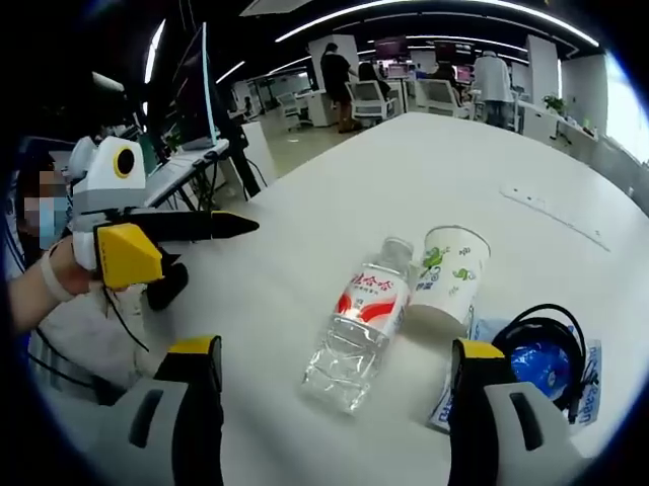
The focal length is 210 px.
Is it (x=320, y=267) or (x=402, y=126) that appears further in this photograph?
(x=402, y=126)

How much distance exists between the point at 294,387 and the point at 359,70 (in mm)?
2831

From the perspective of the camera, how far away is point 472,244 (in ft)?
0.521

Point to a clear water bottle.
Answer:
[360, 324]

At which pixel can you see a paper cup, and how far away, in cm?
[451,273], 14.9 cm

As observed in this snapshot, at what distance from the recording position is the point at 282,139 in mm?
3627

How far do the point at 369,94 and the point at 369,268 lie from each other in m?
2.707

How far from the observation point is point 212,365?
7.2 cm

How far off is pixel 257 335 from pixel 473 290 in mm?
216

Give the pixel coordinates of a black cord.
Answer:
(543, 353)

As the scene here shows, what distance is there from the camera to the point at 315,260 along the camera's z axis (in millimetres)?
270

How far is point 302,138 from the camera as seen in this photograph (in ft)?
11.072

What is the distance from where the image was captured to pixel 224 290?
0.862ft

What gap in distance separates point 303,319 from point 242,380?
0.311 feet

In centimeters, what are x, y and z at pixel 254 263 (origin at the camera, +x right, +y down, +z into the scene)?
(-11.4, 2.5, 28.7)

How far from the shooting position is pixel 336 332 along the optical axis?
146mm

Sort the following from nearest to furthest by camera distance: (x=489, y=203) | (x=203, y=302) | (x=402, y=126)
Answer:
(x=203, y=302), (x=489, y=203), (x=402, y=126)

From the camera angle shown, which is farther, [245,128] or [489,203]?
[245,128]

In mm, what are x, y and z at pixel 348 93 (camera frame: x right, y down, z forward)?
(194, -2213, 2509)

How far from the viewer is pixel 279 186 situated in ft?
1.466

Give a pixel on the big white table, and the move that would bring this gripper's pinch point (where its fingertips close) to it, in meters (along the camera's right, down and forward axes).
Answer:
(426,152), offset (0.210, -0.283, 0.319)
